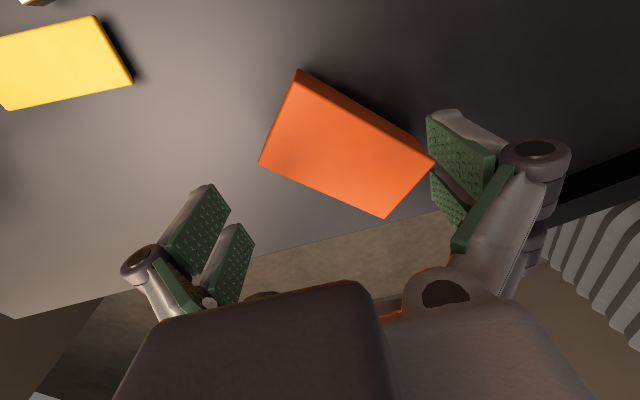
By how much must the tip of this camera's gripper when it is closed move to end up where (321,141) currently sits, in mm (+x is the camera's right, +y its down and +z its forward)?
(-2, -33, 21)

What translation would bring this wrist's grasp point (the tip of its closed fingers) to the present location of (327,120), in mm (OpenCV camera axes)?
(1, -44, 13)

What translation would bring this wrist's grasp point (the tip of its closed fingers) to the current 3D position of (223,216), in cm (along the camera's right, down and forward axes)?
(-5.6, 1.4, -0.4)

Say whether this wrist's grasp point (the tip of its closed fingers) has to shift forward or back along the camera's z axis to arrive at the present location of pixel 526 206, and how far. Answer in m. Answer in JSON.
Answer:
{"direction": "back", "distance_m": 0.073}

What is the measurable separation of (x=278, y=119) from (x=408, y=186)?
0.342 feet

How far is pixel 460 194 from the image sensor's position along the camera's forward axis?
107 millimetres

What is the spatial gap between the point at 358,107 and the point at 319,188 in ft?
0.213

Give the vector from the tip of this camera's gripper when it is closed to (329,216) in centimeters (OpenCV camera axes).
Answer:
(0.7, 2.3, 12.4)

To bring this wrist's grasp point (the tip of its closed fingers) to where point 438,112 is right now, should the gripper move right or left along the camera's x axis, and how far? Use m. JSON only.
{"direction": "right", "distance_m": 0.049}

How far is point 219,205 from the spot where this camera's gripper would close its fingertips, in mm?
59

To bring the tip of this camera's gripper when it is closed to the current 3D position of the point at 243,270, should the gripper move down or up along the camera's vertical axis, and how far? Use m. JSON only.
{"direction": "down", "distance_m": 0.045}

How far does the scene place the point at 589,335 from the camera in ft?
4.176

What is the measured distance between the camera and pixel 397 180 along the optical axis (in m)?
0.177

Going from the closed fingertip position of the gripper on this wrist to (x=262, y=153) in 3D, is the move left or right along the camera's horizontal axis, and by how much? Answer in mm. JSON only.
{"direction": "left", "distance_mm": 41}

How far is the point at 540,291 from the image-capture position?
1497mm

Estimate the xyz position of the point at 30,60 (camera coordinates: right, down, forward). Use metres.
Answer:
(-0.190, -0.091, 0.159)

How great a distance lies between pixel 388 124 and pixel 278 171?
0.092 meters

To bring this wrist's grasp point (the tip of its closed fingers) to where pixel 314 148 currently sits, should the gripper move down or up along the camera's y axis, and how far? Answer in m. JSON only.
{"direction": "up", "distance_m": 0.029}

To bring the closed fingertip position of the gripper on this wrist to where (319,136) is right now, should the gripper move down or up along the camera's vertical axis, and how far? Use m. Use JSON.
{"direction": "up", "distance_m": 0.035}

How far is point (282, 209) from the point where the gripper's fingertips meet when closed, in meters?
0.125
